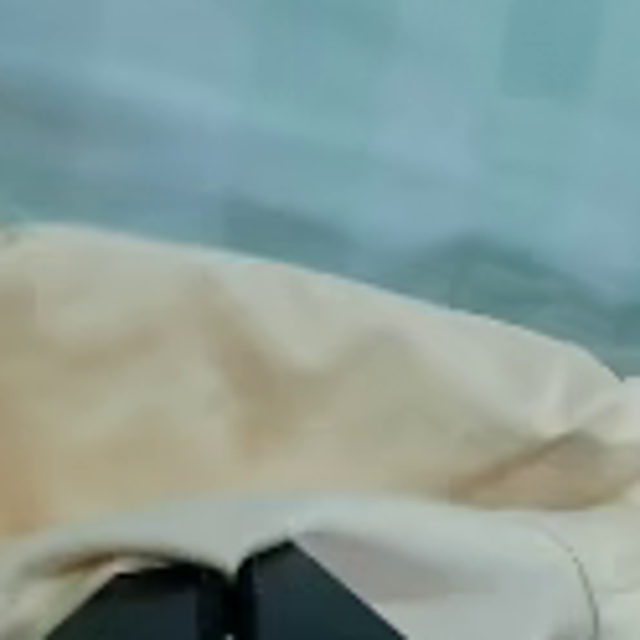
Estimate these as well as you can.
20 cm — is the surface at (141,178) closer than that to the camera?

nope

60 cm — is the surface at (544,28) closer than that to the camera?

yep

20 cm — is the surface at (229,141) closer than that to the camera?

nope

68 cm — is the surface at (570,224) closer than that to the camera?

yep

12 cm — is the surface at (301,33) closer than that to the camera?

nope

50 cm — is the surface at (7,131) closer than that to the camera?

yep

